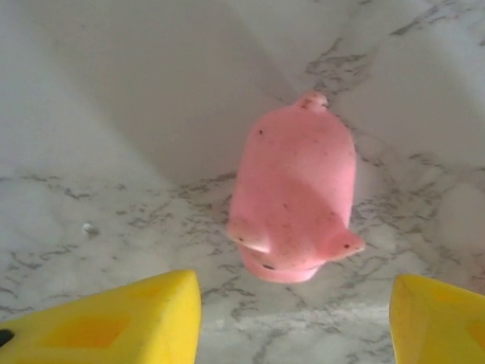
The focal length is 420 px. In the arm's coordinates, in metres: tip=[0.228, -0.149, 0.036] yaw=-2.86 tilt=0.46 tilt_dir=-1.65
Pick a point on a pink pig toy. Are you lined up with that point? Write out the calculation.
Pink pig toy: at (293, 193)
Spot straight below the gripper: (292, 282)
Error right in the image: about -0.001 m
Error up in the image: about 0.023 m
Image right, in the arm's axes = (cos(yaw), sin(yaw)) = (cos(-2.86), sin(-2.86)) = (-0.961, -0.278)
Image up, in the arm's axes = (-sin(yaw), cos(yaw)) = (0.278, -0.961)
Move = error right * image right + error up * image up = -0.001 * (-0.961, -0.278) + 0.023 * (0.278, -0.961) = (0.007, -0.022) m
Target = tip + move = (0.228, -0.149) + (0.007, -0.022) = (0.235, -0.171) m
Length of the move = sqrt(0.007^2 + (-0.022)^2) = 0.023 m
Lined up (within 0.02 m)? 0.023 >= 0.02, so no
